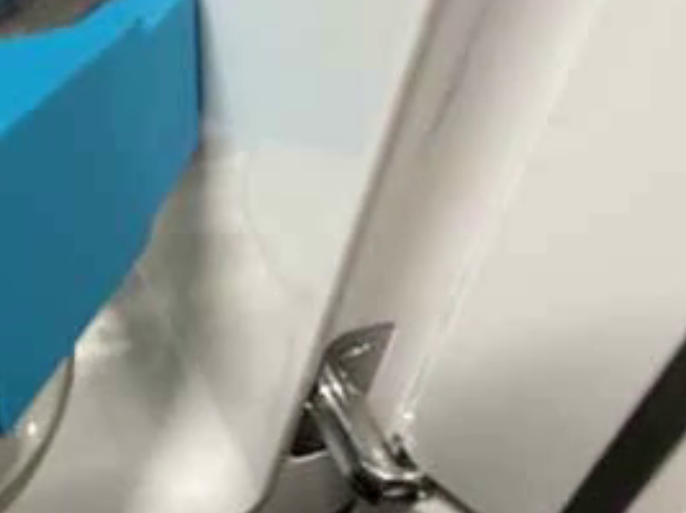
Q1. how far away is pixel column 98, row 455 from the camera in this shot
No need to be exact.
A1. 0.19 m

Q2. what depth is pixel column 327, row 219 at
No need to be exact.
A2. 0.15 m

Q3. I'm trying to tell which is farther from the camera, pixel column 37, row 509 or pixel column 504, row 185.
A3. pixel column 37, row 509

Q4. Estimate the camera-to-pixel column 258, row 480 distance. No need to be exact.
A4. 0.19 m

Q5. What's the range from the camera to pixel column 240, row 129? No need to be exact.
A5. 0.16 m

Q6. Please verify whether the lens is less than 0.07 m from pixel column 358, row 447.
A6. no

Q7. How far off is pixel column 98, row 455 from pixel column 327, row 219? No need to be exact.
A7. 0.07 m

